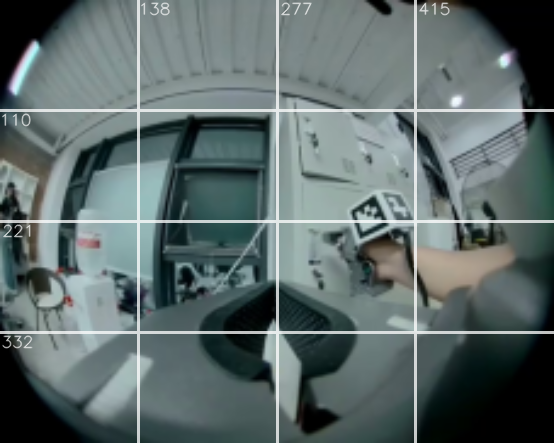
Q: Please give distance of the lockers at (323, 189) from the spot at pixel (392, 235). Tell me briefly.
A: Around 27 centimeters, point to point.
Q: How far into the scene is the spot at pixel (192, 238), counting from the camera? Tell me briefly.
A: About 110 centimeters from the camera.
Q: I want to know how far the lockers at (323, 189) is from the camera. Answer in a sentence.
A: That's 42 centimeters.
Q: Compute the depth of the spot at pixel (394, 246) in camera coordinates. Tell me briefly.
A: Somewhere near 18 centimeters.
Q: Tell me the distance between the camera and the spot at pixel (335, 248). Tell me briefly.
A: Close to 39 centimeters.
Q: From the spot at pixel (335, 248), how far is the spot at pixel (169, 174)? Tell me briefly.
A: Best guess: 140 centimeters.
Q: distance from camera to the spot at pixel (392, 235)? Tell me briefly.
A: 19 centimeters from the camera.
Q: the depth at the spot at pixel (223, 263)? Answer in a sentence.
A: The spot at pixel (223, 263) sits about 95 centimeters away.
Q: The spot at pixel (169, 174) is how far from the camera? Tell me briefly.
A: Close to 97 centimeters.
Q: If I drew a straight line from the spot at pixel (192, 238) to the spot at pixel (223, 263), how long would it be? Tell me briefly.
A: Approximately 44 centimeters.
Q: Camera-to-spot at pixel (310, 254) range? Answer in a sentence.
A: The camera is 38 centimeters from the spot at pixel (310, 254).
